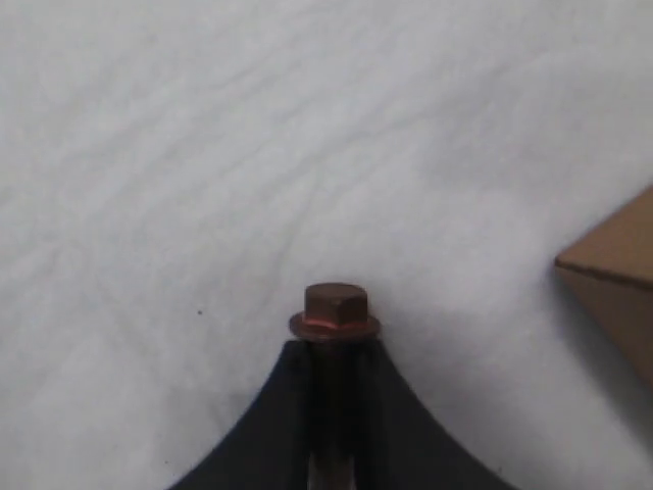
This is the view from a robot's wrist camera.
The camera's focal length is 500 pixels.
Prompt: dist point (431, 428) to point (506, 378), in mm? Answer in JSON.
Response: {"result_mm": 52}

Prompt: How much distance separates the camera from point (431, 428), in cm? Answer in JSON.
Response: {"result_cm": 7.6}

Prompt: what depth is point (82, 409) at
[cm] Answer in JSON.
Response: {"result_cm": 12.3}

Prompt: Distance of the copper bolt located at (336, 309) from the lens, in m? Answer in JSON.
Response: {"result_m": 0.103}

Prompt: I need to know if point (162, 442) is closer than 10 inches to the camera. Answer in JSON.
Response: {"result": true}

